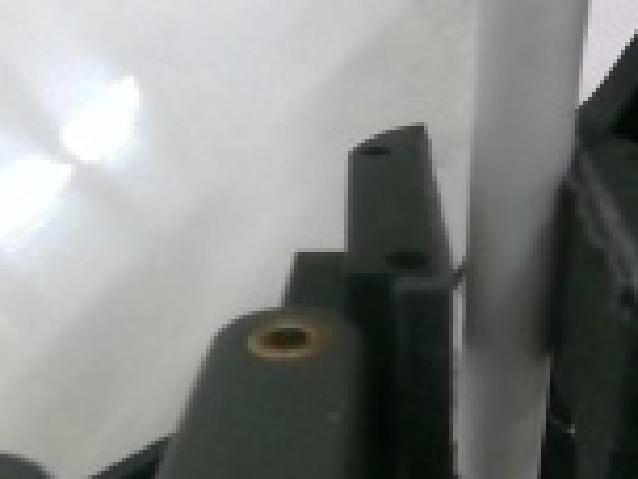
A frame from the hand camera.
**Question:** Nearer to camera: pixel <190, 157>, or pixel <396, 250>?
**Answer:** The closer one is pixel <396, 250>.

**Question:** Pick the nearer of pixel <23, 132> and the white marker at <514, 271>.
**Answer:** The white marker at <514, 271>, it seems.

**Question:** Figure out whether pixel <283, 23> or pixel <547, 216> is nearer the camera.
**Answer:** The nearer one is pixel <547, 216>.

